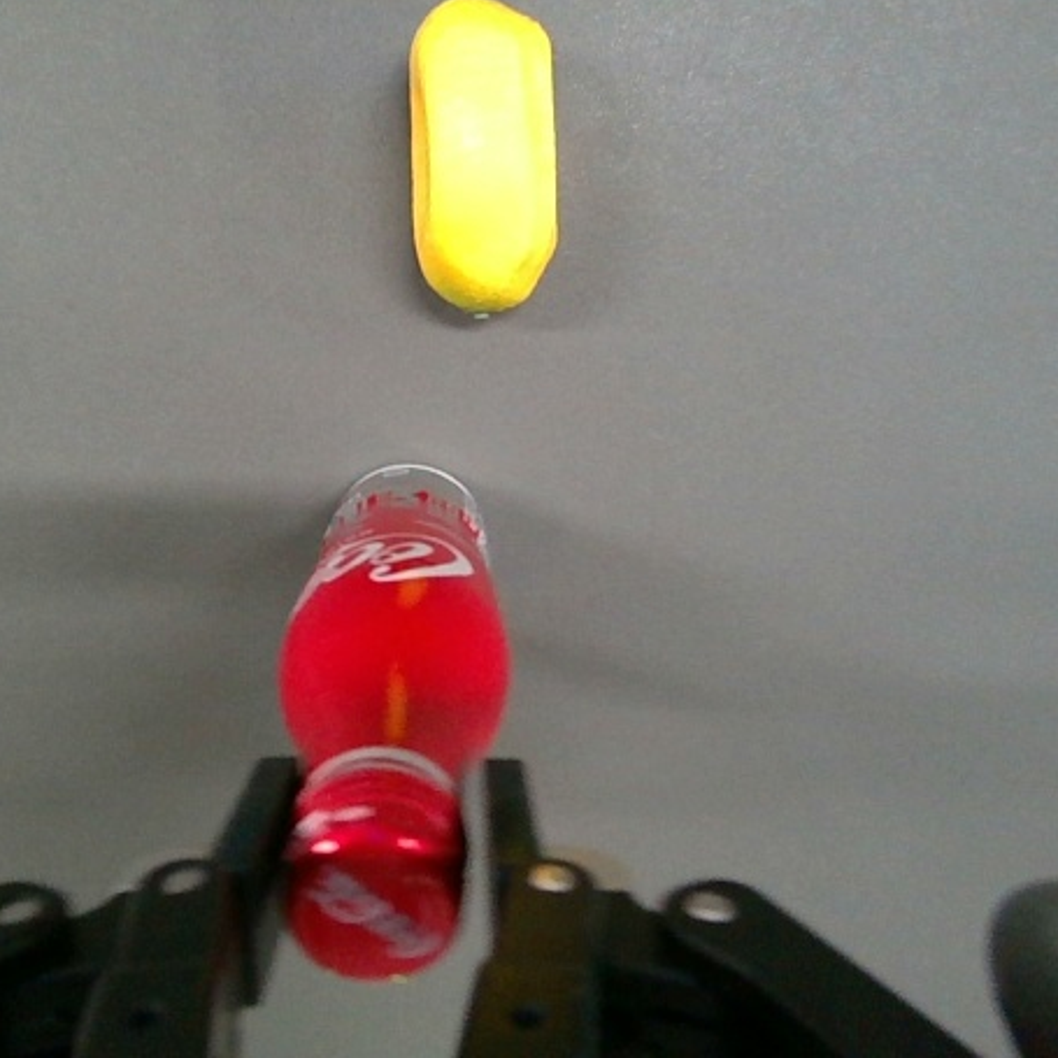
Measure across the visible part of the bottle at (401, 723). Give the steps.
Real size ≈ 4.2 cm
Endpoints: (280, 699), (492, 742)
Size in the image = √((492 − 280)² + (742 − 699)²) = 216 px
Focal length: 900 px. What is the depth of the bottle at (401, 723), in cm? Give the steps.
Distance = focal length × real size ÷ size in the image = 900 × 4.2 ÷ 216 = 17.5 cm
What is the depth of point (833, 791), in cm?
32.5
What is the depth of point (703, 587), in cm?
30.8
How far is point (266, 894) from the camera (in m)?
0.127
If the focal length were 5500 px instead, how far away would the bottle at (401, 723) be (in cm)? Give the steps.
Distance = focal length × real size ÷ size in the image = 5500 × 4.2 ÷ 216 = 106.9 cm
